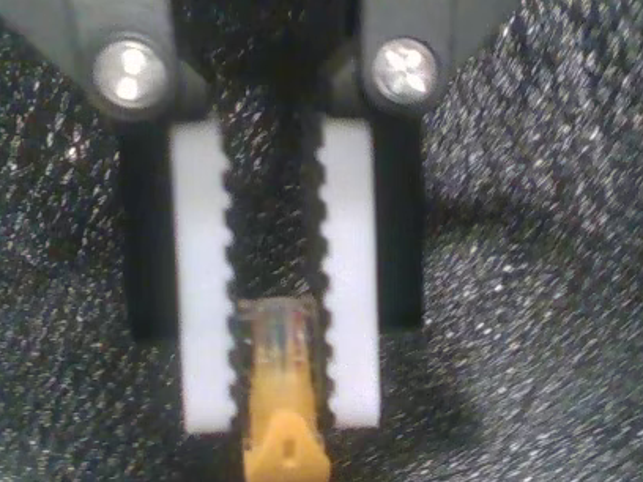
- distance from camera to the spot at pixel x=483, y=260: 397 millimeters.
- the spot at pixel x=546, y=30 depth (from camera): 406 millimeters.
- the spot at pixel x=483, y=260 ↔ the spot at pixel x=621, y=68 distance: 100 millimeters.
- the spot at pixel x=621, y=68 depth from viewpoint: 402 millimeters.
